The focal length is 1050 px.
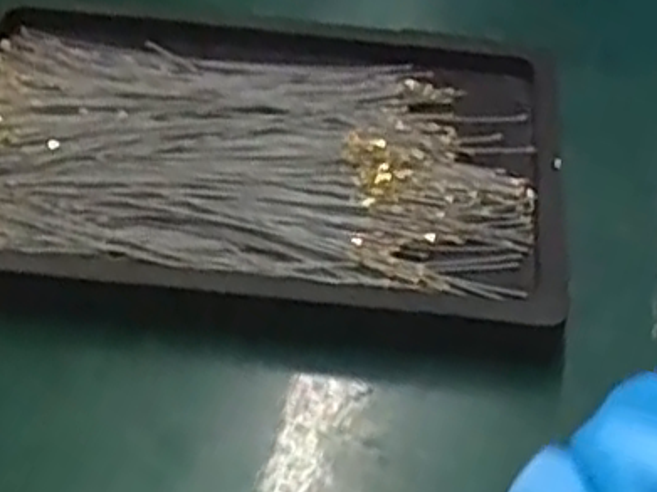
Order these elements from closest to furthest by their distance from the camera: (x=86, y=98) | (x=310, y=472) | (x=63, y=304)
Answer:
1. (x=310, y=472)
2. (x=63, y=304)
3. (x=86, y=98)

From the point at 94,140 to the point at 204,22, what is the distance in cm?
8.8

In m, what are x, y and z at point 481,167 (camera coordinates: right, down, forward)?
(0.062, -0.032, 0.424)

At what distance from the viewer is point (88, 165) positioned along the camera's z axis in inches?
15.80

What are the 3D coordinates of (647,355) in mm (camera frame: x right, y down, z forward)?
(119, 41, 386)

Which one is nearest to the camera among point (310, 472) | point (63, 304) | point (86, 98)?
point (310, 472)

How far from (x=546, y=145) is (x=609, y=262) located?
0.060 meters

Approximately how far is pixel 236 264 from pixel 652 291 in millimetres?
160

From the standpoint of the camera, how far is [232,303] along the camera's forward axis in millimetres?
366

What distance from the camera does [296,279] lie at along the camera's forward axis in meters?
0.373

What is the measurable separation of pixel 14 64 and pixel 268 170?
0.117 metres

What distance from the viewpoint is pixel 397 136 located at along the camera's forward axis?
42.5 centimetres

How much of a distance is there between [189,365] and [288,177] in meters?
0.081

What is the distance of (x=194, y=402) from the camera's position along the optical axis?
364 mm

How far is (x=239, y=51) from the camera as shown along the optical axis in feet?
1.505

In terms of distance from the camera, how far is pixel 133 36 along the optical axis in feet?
1.514

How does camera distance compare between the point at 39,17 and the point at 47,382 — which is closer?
the point at 47,382

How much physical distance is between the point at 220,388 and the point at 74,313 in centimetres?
5.8

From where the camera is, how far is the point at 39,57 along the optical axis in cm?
44.6

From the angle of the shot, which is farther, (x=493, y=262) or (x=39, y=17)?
(x=39, y=17)

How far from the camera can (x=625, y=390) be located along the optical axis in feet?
0.784

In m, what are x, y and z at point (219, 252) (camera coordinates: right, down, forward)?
(-0.039, 0.002, 0.383)

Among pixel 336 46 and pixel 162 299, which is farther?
pixel 336 46
